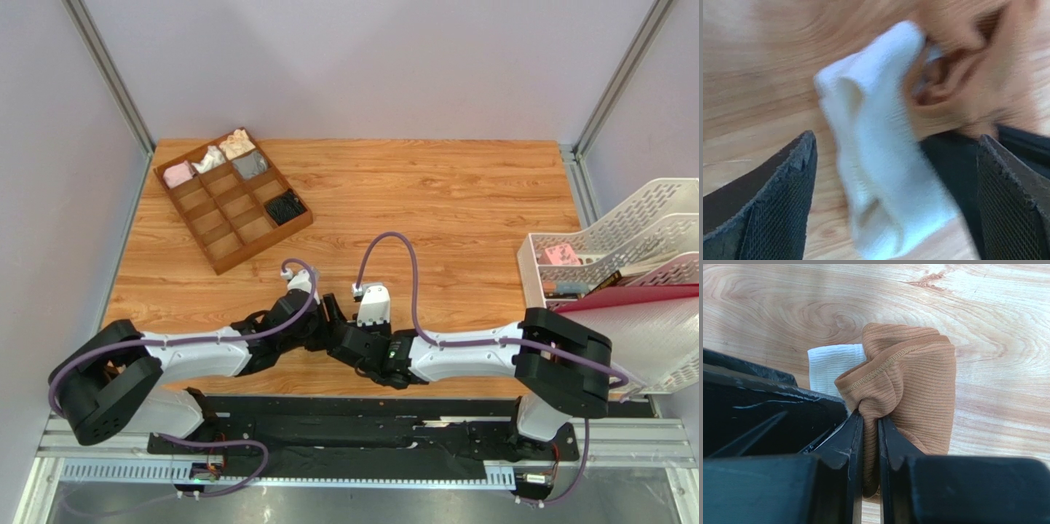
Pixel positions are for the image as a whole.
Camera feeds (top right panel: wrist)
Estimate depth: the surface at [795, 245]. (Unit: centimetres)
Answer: 12.4cm, roughly.
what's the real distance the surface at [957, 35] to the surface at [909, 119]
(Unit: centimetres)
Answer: It comes to 3.4cm.
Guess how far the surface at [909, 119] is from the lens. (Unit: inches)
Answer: It's about 6.4in away.
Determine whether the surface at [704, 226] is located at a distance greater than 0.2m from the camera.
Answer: no
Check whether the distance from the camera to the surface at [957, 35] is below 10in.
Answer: yes
